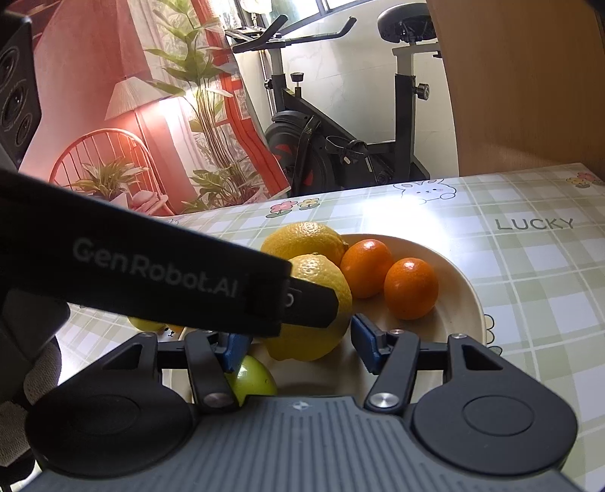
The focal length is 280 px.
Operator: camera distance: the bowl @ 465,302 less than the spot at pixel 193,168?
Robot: yep
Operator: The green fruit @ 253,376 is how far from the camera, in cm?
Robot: 11.9
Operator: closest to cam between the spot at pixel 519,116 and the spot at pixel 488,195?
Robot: spot at pixel 488,195
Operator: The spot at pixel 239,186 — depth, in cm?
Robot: 111.8
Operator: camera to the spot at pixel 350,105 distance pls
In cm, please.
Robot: 117.9
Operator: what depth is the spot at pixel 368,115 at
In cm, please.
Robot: 115.0
